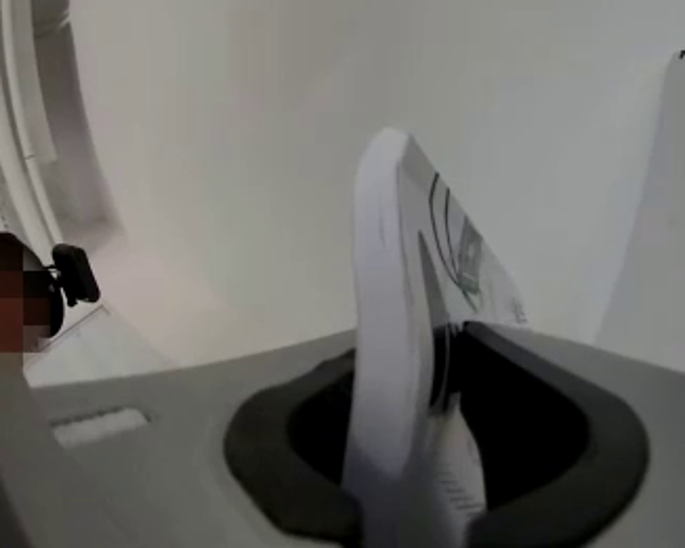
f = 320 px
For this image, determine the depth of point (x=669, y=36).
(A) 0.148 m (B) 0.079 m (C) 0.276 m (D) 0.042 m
(A) 0.148 m
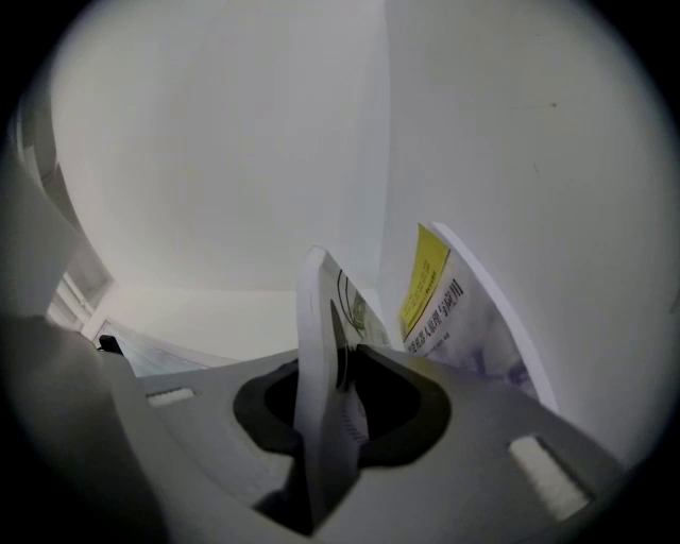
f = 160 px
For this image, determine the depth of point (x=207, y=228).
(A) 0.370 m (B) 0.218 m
(A) 0.370 m
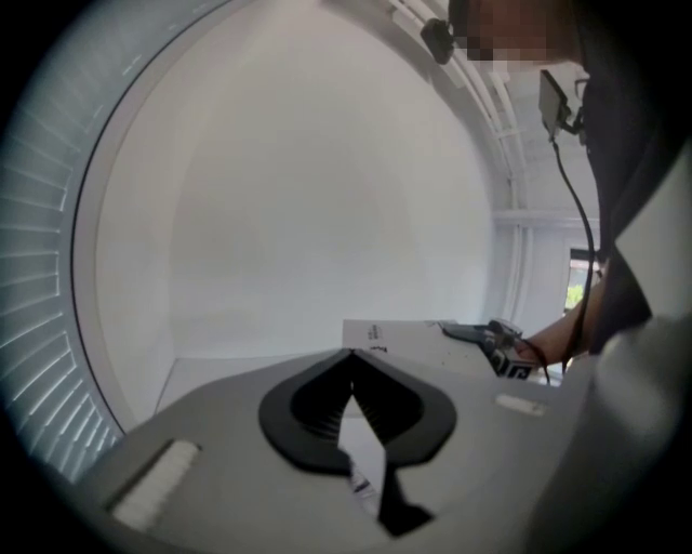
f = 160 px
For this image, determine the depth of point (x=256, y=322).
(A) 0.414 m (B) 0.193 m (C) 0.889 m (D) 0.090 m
(A) 0.414 m
